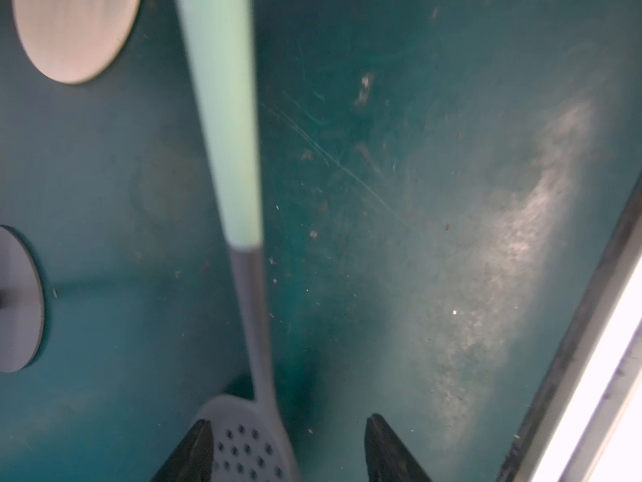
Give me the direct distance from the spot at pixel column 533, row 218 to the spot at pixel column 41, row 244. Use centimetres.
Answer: Around 35.8 cm.
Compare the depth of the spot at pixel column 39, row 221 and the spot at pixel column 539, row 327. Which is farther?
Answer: Probably the spot at pixel column 39, row 221.
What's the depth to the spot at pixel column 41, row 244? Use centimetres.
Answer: The depth is 22.1 cm.
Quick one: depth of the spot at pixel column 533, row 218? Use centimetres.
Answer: Close to 14.8 cm.
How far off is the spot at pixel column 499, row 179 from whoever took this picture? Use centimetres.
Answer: It's about 15.1 cm away.
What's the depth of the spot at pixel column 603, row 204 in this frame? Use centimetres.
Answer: Somewhere near 14.3 cm.
